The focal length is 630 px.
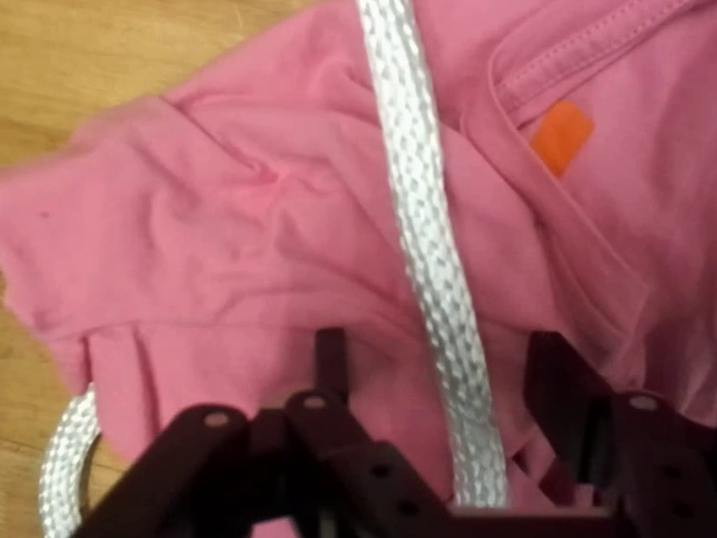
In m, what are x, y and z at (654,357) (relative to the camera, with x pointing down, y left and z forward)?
(0.024, -0.081, 0.178)

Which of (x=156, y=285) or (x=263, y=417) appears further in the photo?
(x=156, y=285)

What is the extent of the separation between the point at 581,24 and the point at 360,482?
0.124 meters

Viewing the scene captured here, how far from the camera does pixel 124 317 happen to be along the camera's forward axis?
0.534 ft

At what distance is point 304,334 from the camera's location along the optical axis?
0.552 feet

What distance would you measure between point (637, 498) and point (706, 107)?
11.1 centimetres

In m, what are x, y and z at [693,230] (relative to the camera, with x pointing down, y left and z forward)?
(-0.010, -0.086, 0.170)

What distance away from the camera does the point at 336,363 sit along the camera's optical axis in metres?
0.144

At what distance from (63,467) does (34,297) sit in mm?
88

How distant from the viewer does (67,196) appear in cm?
15.5

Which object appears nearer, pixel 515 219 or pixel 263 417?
pixel 263 417

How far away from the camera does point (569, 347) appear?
0.153m

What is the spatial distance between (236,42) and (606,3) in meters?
0.096

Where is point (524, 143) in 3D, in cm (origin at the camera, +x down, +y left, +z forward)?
(-3.1, -4.1, 15.9)

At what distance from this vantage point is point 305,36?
0.170 meters

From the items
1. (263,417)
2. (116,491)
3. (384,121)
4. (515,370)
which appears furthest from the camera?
(515,370)

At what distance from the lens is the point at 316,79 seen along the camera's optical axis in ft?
0.562

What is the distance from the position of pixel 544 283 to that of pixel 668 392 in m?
0.045

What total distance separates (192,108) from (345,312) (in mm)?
69

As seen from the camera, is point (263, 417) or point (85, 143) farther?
point (85, 143)

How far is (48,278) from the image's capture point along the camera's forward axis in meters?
0.158

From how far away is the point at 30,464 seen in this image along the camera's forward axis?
9.09 inches

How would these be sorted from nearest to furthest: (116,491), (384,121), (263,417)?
(116,491) → (263,417) → (384,121)
